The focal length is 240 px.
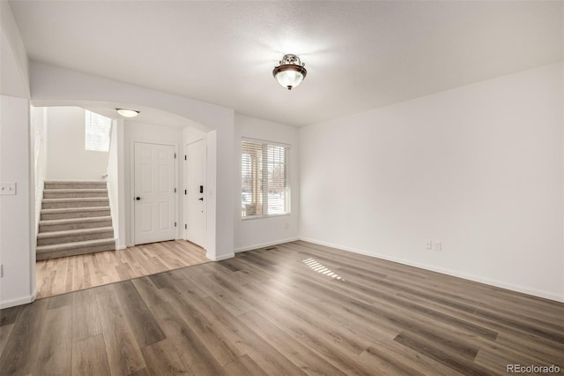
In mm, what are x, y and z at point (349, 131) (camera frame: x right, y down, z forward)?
(1327, -1101, 4781)

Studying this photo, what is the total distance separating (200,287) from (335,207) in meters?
3.02

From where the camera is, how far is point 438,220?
3662mm

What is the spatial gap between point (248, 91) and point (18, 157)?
2.73 m

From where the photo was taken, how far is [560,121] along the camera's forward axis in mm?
2736

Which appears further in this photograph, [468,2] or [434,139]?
[434,139]

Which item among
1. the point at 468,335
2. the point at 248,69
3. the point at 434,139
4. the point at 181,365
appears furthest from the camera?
the point at 434,139

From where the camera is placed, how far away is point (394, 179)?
13.6ft

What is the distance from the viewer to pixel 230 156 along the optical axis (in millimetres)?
4375

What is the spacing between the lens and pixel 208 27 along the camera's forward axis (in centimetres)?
213

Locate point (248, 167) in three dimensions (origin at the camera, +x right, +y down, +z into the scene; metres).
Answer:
(-0.70, -0.43, 4.99)

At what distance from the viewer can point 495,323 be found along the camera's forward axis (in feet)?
7.57

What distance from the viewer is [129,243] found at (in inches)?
198

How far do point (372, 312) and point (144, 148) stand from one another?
5.24 metres

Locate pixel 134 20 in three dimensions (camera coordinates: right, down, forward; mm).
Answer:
(-1244, -1407, 2047)

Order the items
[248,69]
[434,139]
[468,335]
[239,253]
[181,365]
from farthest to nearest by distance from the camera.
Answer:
[239,253] → [434,139] → [248,69] → [468,335] → [181,365]

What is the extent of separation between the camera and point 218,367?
1.75 metres

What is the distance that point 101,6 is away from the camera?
1.88 m

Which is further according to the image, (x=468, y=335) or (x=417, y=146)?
(x=417, y=146)

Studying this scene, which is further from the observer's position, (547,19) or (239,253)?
(239,253)

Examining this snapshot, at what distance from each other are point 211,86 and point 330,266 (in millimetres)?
3248

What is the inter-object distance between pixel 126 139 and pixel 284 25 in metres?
4.38

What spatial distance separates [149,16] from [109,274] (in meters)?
3.39
